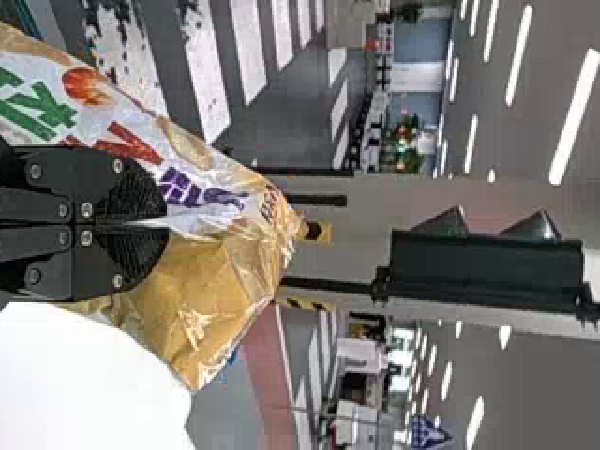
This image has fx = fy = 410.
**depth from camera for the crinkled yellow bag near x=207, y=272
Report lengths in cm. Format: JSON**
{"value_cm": 20.0}

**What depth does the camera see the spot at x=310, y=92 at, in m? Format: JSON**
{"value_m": 5.160}

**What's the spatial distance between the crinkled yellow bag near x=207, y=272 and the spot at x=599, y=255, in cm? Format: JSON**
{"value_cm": 258.8}

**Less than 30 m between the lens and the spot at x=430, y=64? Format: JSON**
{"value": true}

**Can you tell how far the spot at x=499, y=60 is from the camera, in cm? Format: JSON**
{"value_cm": 657.9}

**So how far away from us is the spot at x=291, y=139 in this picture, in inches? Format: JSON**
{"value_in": 176.4}

